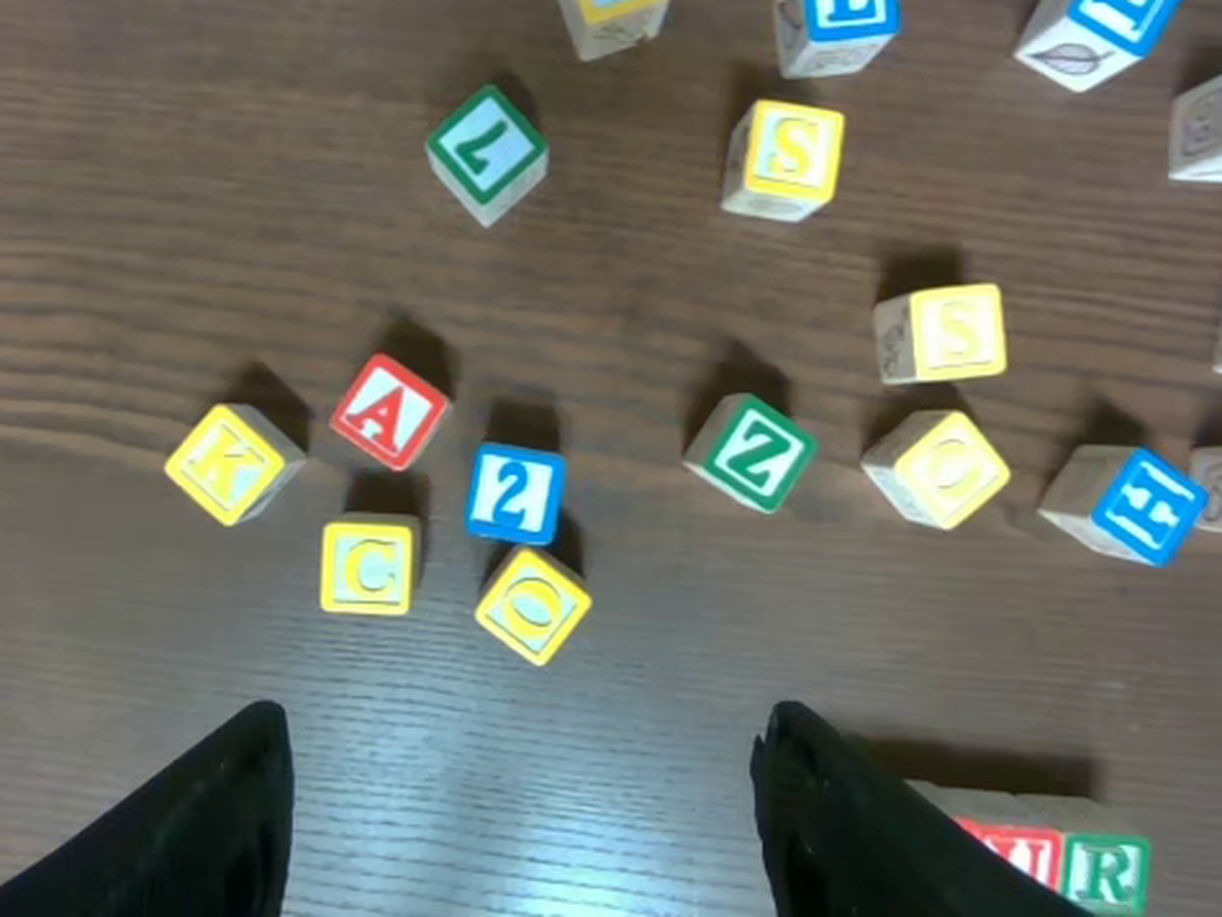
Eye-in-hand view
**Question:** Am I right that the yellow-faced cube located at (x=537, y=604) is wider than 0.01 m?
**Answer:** Yes.

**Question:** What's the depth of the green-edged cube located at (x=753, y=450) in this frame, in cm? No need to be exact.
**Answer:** It's about 28 cm away.

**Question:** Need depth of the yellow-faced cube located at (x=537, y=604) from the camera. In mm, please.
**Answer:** It's 279 mm away.

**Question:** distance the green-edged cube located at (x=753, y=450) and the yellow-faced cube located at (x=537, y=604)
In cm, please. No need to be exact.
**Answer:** My estimate is 9 cm.

